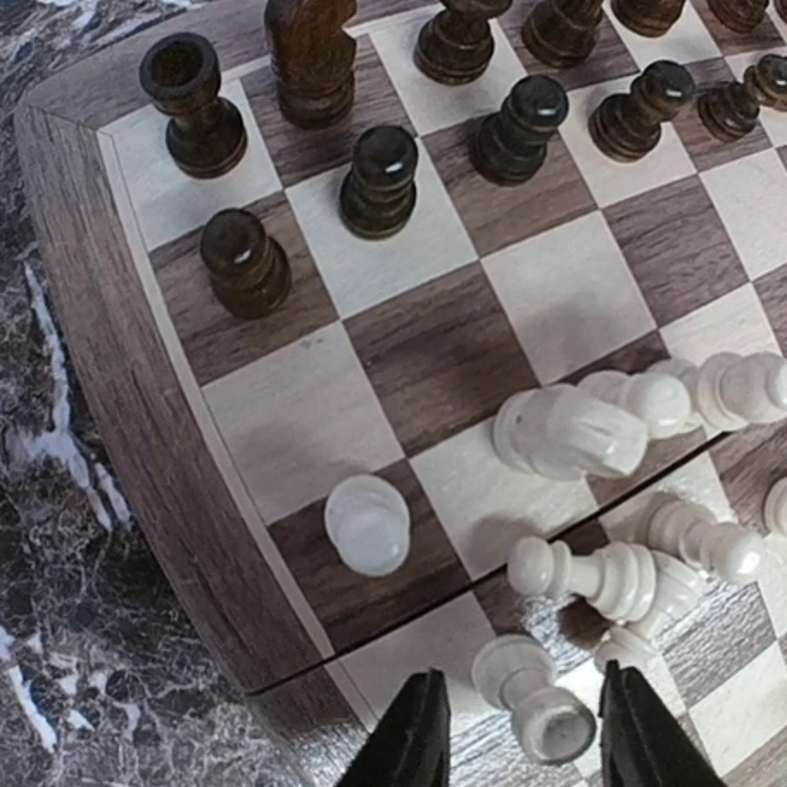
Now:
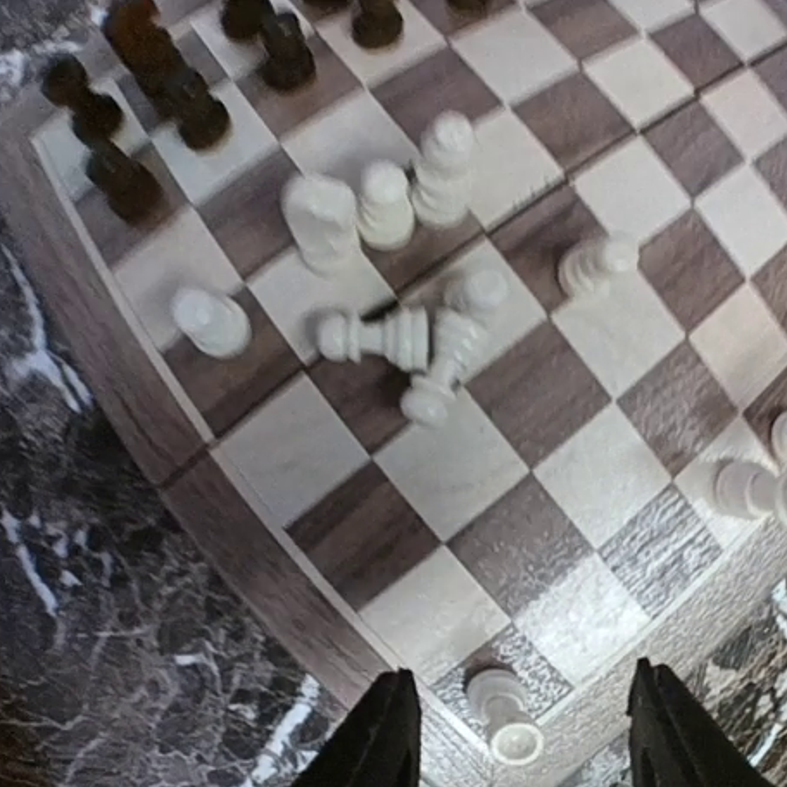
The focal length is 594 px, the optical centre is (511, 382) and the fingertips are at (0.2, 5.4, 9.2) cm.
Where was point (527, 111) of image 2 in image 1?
[767, 292]
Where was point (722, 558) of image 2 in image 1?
out of view
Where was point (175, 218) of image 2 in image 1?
[312, 332]
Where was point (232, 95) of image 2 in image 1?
[418, 162]
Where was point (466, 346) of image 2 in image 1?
[682, 599]
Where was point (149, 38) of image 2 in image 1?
[326, 44]
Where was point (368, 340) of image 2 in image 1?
[580, 582]
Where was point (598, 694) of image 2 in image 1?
out of view
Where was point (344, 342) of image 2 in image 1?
[549, 580]
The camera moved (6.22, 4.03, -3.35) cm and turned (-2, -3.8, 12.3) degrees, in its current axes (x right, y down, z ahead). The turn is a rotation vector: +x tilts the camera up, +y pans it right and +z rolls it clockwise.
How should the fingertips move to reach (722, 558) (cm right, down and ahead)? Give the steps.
Match in image 1: out of view, so can't triangulate
Depth by eye ≈ 17.0 cm
Right of the camera ≈ 6.5 cm
Down from the camera ≈ 5.4 cm
Offset = (right, down, depth) - fingertips = (6.5, 5.4, 17.0) - (0.2, 5.4, 9.2) = (6.3, 0.0, 7.8) cm
Between the fingers? no
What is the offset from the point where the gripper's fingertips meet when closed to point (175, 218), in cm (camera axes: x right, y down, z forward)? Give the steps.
Match in image 1: (312, 332)
Lens distortion: too large to triangulate
Depth by eye ≈ 14.5 cm
Right of the camera ≈ -9.5 cm
Down from the camera ≈ -4.6 cm
Offset = (right, down, depth) - fingertips = (-9.5, -4.6, 14.5) - (0.2, 5.4, 9.2) = (-9.7, -10.0, 5.3) cm
Between the fingers? no
